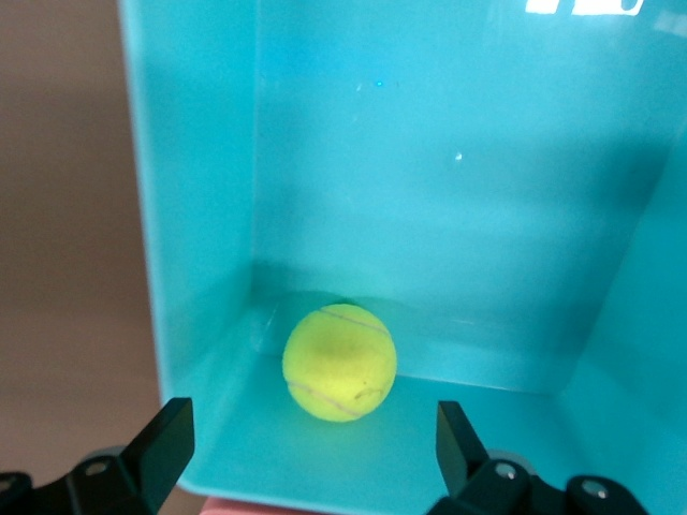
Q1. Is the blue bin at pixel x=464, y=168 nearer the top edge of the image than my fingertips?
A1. Yes.

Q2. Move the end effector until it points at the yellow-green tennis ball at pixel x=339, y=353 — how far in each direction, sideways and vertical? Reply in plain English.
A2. You'd go 0.8 centimeters to the right and 0.8 centimeters up.

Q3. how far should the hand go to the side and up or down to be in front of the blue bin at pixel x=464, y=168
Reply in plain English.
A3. 7.4 centimeters to the right and 10.0 centimeters up.

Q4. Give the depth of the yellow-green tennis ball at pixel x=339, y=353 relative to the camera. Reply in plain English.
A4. 20.7 centimeters from the camera.

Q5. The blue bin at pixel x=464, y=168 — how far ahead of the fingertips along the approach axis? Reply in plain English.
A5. I'd say 6.8 centimeters.

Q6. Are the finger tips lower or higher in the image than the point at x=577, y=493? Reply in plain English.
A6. In the image, the finger tips appear higher than the point at x=577, y=493.

